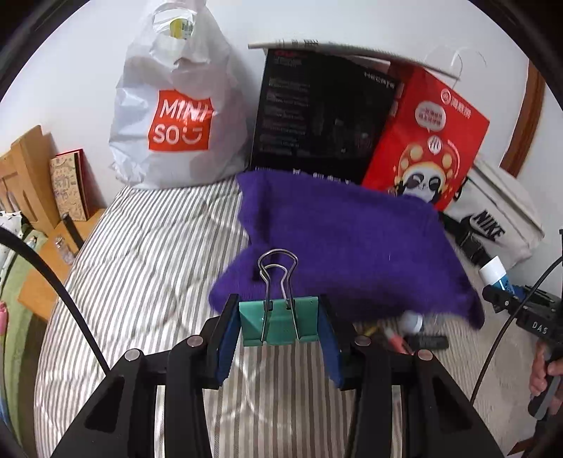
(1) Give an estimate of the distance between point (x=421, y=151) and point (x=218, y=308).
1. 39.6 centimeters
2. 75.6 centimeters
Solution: 1
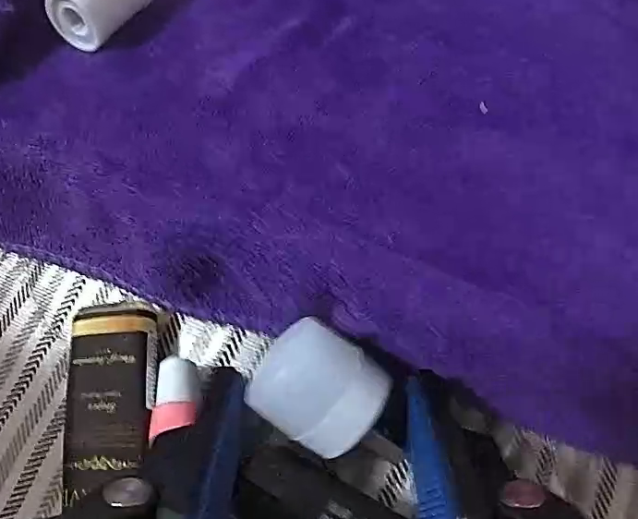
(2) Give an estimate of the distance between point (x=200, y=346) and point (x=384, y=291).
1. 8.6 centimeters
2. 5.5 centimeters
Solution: 2
